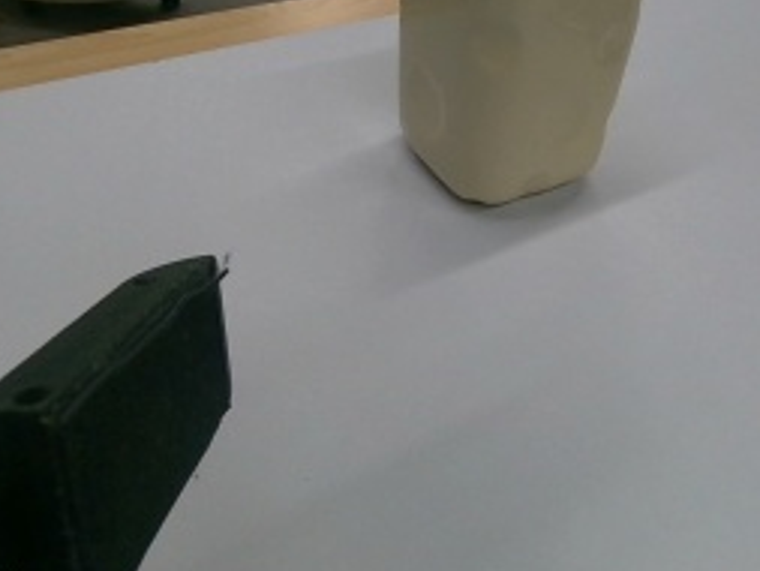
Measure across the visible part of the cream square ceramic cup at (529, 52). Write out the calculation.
Real size: about 9.6 cm
Endpoints: (401, 52), (629, 52)
Size in pixels = 629 - 401 = 228 px
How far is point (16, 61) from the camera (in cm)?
39.8
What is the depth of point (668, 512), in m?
0.20
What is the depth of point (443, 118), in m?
0.28
